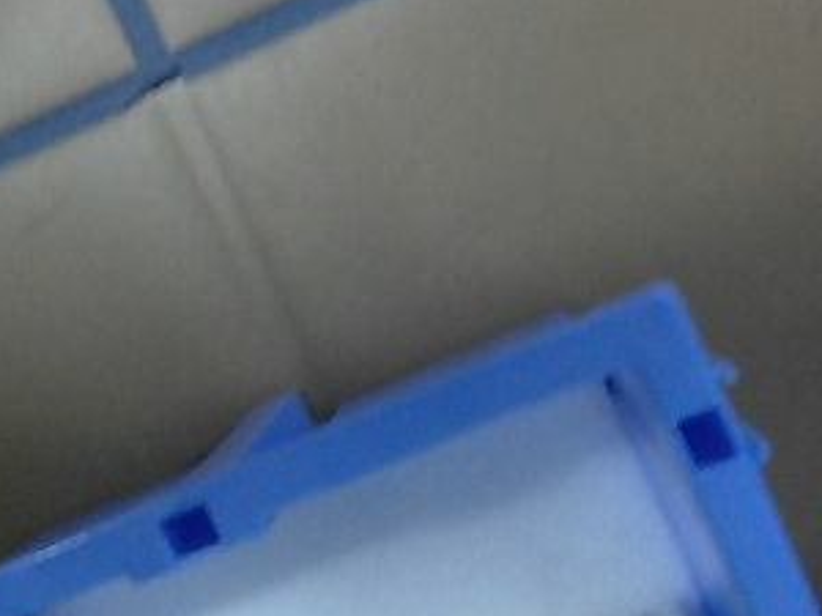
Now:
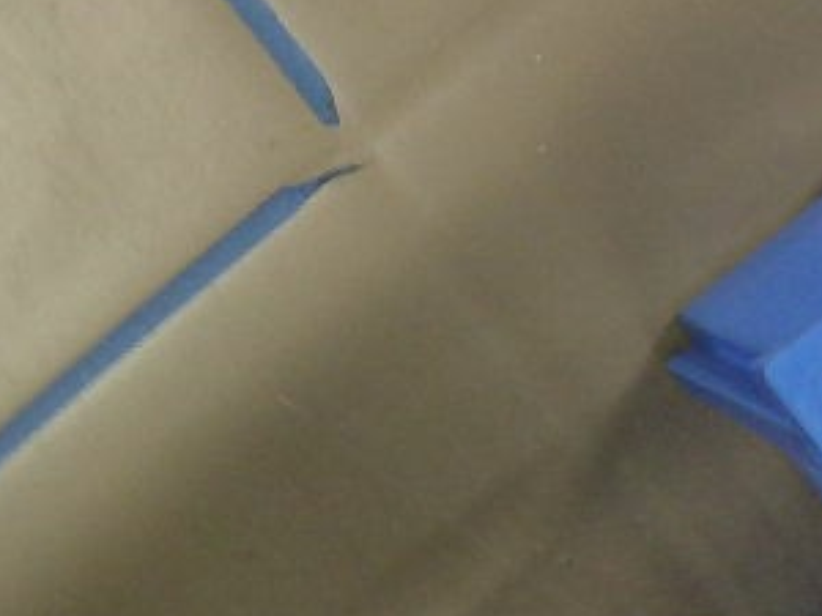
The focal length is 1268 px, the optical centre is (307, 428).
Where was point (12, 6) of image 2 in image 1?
out of view
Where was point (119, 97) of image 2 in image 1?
out of view
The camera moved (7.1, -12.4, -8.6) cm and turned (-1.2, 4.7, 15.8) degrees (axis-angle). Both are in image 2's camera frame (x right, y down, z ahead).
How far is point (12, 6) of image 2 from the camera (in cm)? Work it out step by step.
Match in image 1: out of view, so can't triangulate
Depth by eye: about 42.0 cm
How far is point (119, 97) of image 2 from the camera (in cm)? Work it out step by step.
Match in image 1: out of view, so can't triangulate
Depth by eye: about 42.6 cm
